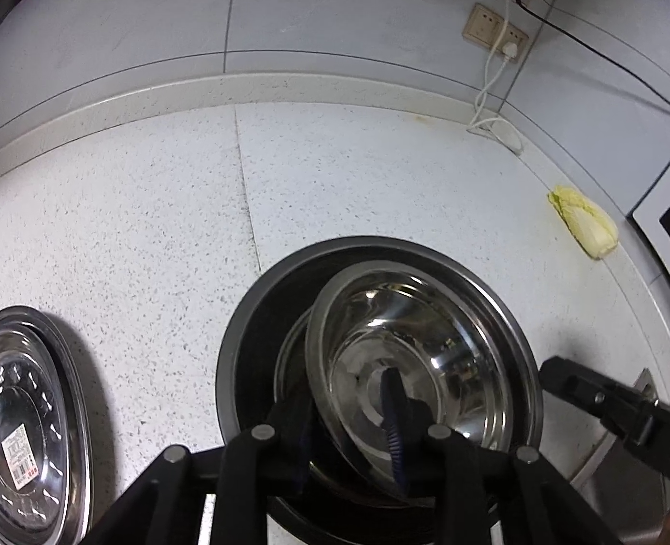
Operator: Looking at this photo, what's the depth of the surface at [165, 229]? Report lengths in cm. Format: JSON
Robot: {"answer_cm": 22.3}
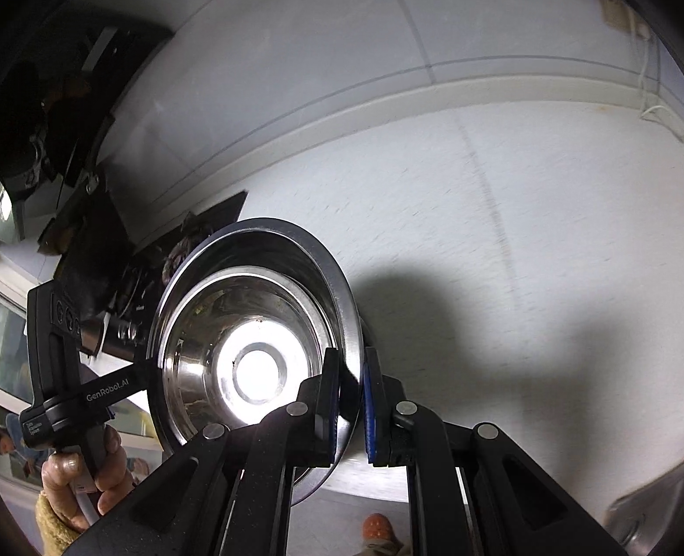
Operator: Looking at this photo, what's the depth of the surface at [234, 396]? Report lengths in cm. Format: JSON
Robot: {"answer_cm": 17.7}
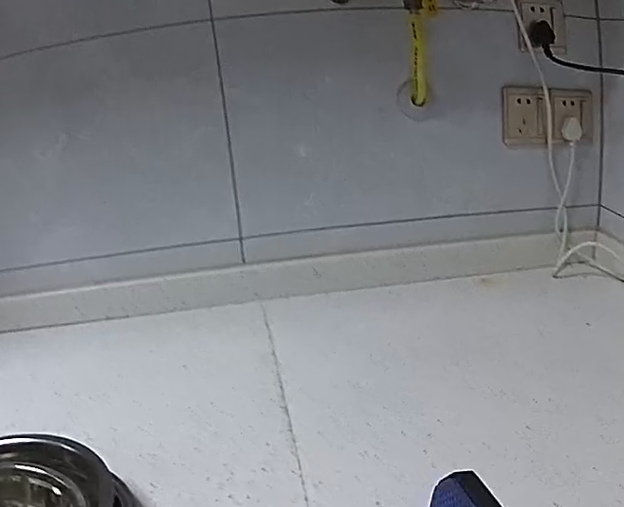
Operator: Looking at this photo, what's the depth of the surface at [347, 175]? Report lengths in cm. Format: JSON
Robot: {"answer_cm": 78.3}
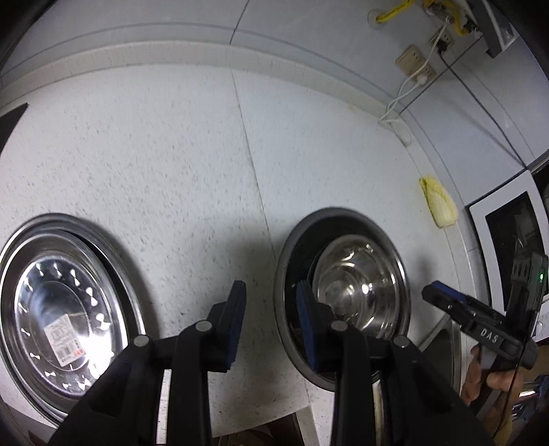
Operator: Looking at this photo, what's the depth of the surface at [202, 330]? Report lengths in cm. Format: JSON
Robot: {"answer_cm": 7.4}
